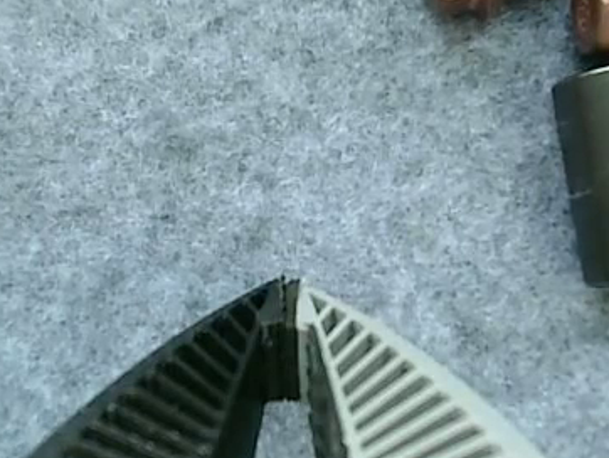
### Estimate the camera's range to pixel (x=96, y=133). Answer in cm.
12.6 centimeters

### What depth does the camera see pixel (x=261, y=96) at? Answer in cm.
12.5 centimeters

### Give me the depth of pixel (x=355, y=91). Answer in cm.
12.4 centimeters

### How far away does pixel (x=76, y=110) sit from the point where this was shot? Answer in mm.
126 millimeters

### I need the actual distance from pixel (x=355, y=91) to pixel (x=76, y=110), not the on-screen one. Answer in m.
0.046 meters

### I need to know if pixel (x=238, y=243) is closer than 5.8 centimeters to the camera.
no

